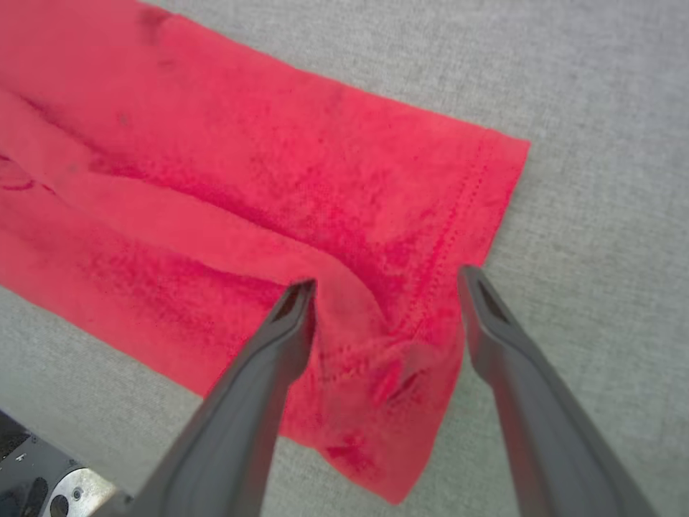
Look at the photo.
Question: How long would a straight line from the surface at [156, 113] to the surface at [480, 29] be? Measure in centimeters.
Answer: 14.7 cm

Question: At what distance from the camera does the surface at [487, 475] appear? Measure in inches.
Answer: 4.8 in

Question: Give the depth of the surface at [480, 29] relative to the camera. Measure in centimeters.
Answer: 14.2 cm

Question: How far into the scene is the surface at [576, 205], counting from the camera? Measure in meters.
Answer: 0.124 m

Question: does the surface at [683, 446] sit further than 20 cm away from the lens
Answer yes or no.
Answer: no

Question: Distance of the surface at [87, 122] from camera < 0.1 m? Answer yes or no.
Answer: no

